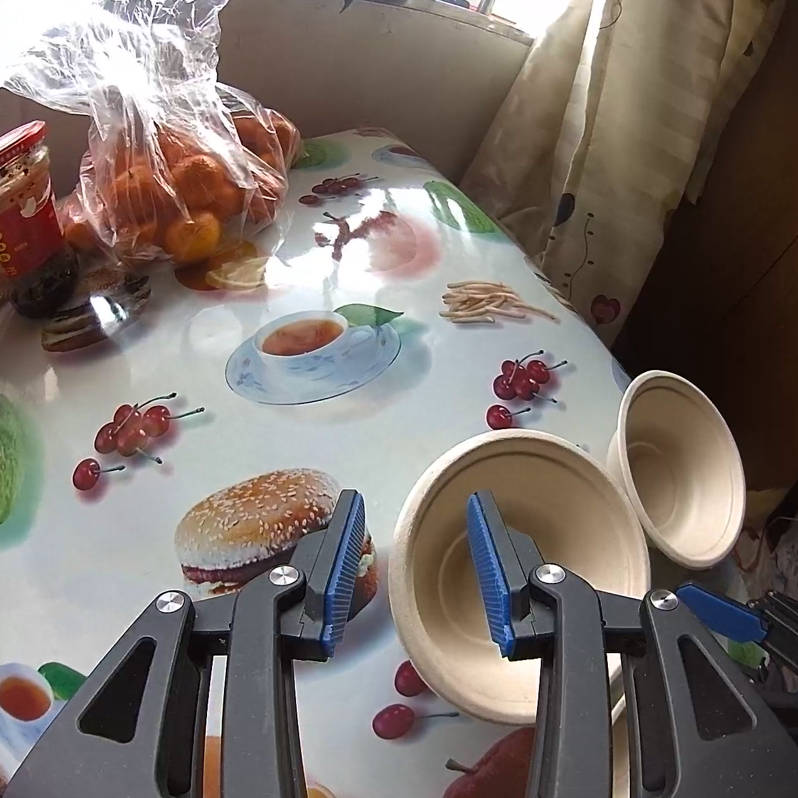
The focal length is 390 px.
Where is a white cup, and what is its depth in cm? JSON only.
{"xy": [319, 363], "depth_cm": 22.3}
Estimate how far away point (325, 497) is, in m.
0.184
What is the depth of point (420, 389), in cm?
23.3
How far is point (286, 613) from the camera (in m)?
0.070
